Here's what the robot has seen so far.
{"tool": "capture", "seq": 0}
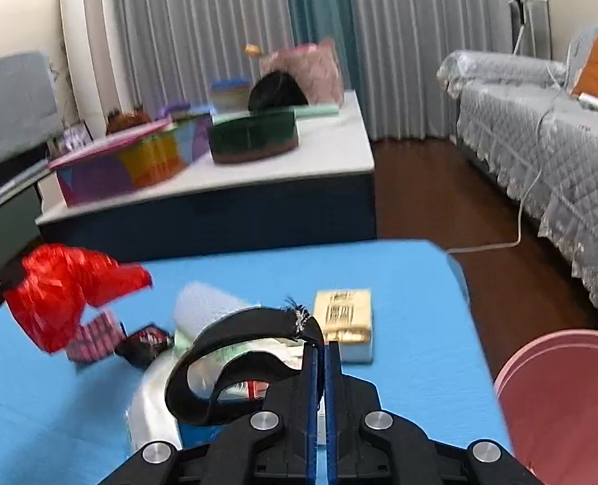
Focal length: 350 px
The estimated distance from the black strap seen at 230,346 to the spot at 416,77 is 222.8 cm.
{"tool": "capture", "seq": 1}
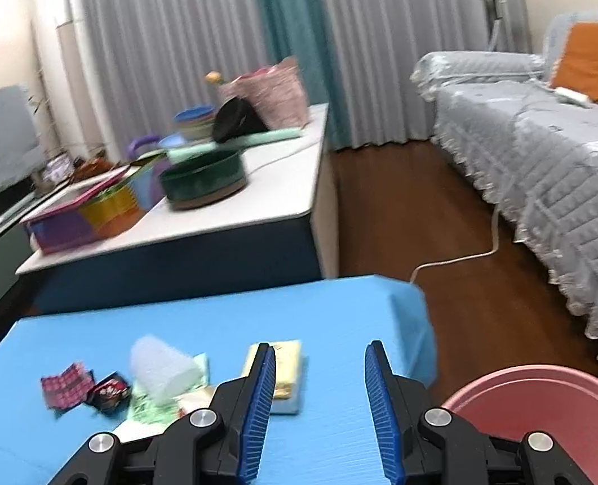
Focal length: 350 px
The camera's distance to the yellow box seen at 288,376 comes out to 28.8 cm.
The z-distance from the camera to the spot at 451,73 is 140.9 cm.
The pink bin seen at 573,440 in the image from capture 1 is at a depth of 24.9 cm.
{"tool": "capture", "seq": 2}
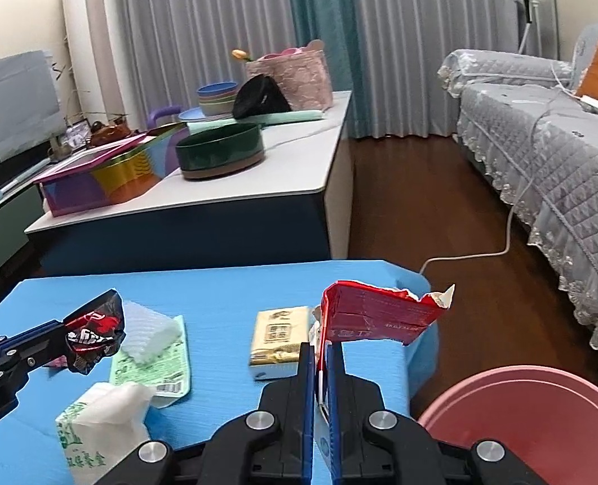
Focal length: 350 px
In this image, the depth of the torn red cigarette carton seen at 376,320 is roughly 13.8 cm.
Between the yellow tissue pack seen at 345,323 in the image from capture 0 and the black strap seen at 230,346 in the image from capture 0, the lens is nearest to the black strap.
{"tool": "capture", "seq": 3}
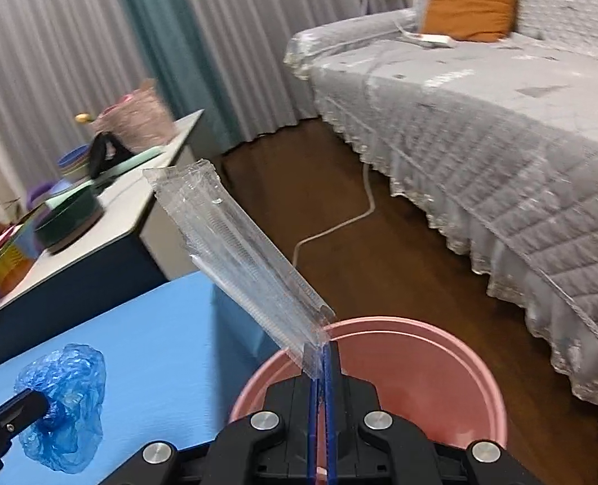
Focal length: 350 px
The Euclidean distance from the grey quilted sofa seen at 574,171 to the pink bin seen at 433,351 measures 25.5 cm.
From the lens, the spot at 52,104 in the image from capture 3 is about 177.5 cm away.
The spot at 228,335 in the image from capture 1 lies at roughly 39.1 cm from the camera.
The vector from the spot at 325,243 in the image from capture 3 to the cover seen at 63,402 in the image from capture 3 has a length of 86.8 cm.
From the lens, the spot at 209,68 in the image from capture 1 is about 200.1 cm away.
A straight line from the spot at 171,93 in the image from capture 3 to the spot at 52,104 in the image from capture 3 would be 88.1 cm long.
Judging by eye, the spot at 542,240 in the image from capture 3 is 38.1 cm from the camera.
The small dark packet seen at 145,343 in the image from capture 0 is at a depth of 29.6 cm.
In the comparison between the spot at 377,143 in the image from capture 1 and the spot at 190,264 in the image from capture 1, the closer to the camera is the spot at 190,264 in the image from capture 1.
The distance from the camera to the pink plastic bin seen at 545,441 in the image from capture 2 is 27.1 cm.
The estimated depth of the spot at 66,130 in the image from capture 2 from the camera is 156.9 cm.
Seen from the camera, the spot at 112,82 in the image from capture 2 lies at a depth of 175.1 cm.
